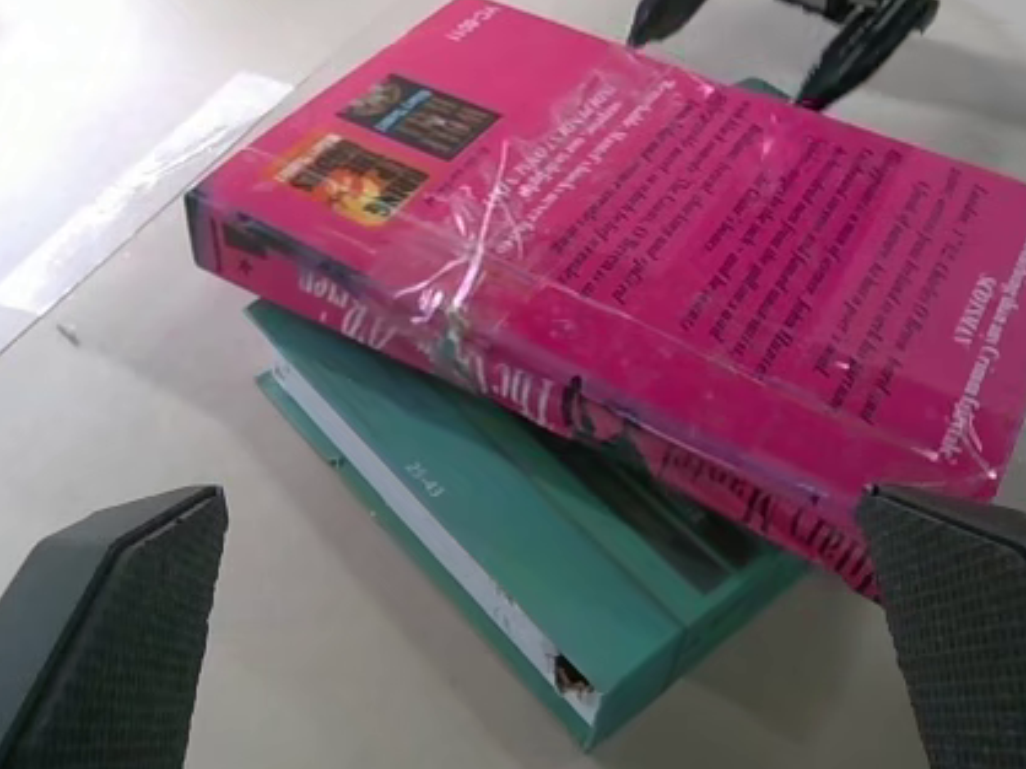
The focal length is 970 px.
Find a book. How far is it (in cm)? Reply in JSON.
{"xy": [644, 234], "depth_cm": 27.5}
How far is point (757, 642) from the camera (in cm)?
25.7
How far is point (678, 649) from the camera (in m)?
0.231
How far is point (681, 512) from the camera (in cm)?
24.6
